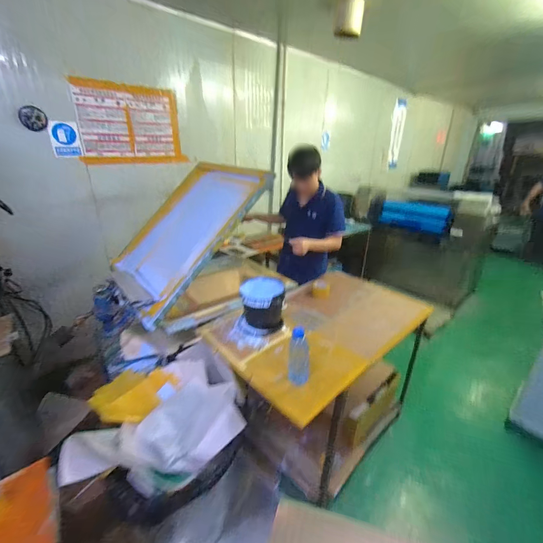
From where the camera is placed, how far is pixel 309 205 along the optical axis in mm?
1833

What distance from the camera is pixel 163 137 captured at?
218.1cm

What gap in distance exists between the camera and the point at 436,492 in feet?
4.96

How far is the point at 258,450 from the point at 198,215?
1.48 meters

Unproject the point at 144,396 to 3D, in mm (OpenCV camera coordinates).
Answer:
(-578, 567, 1266)

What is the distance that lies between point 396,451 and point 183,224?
1.89 metres

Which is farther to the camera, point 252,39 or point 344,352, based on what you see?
point 252,39

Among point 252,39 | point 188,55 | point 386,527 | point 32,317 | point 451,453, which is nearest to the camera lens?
point 386,527

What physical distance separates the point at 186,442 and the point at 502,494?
1604mm

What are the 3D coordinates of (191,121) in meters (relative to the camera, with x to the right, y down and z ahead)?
(-0.658, -1.237, 2.290)

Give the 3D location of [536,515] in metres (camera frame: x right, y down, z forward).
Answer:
(1.272, 1.170, 1.336)

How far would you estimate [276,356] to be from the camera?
3.694 ft

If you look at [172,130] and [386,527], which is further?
[172,130]

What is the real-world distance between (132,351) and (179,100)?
6.199ft

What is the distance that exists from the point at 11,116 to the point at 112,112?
1.821 feet

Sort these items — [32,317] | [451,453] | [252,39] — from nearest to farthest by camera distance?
[451,453] → [32,317] → [252,39]

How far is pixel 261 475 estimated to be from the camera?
1.60 meters

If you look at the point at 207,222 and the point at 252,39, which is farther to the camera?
the point at 252,39

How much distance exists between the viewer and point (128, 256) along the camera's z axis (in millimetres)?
1751

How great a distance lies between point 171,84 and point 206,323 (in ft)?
6.20

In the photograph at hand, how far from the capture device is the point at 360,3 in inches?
64.11

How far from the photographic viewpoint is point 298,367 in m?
0.96

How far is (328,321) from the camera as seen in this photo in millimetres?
1409
